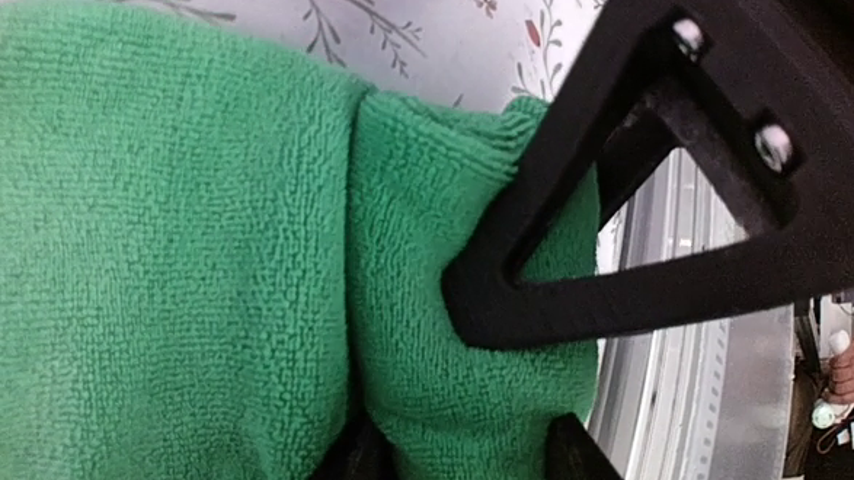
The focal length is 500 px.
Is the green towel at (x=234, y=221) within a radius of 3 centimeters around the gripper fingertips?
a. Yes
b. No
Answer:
b. No
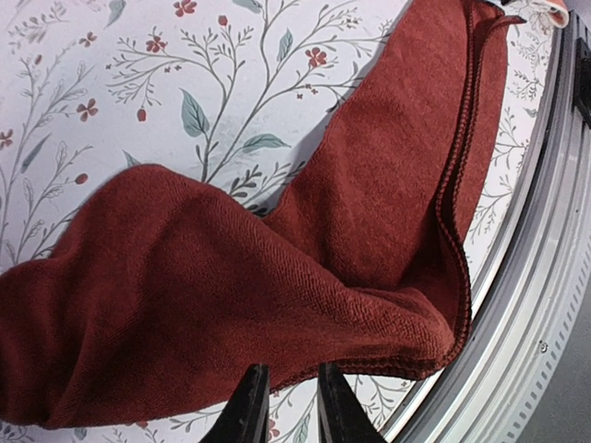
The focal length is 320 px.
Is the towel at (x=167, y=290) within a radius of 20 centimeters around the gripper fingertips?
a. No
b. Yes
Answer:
b. Yes
